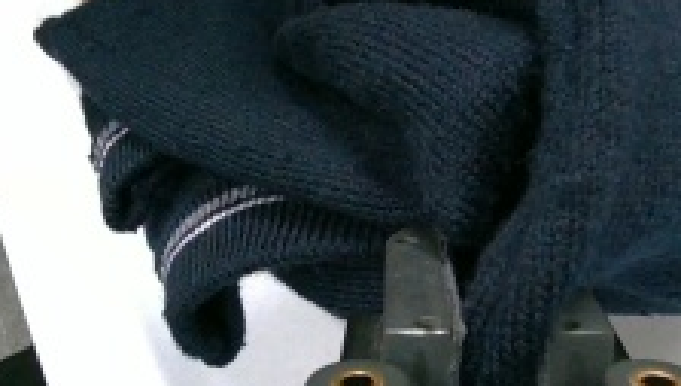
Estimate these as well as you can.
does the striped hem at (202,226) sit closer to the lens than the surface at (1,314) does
yes
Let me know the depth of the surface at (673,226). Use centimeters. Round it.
The camera is 8 centimeters from the surface at (673,226).
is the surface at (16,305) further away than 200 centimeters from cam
no
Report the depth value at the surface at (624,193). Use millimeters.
Estimated at 78 millimeters.
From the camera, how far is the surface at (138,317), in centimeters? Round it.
Looks like 26 centimeters.
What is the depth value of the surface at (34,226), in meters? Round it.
Approximately 0.31 meters.
